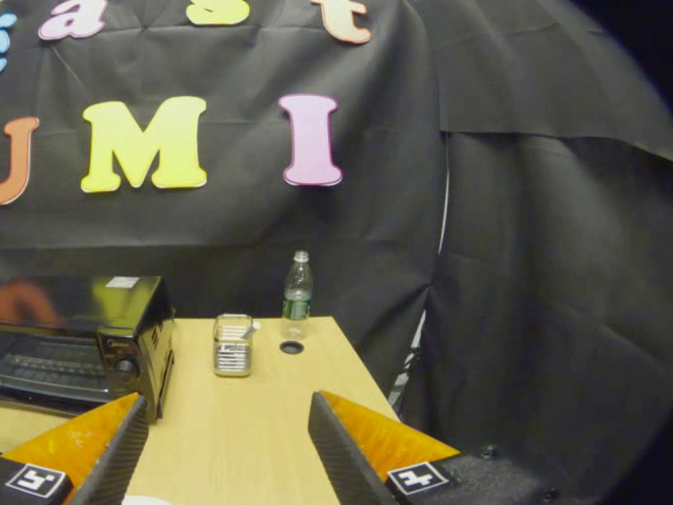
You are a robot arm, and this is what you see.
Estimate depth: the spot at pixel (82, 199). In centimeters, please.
approximately 63.4 centimeters
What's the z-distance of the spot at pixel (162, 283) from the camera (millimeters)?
approximately 516 millimeters
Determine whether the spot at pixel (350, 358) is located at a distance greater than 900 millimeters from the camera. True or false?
false
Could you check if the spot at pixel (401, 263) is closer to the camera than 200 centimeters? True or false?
true
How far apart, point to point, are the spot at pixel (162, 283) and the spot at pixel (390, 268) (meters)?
approximately 0.684 meters
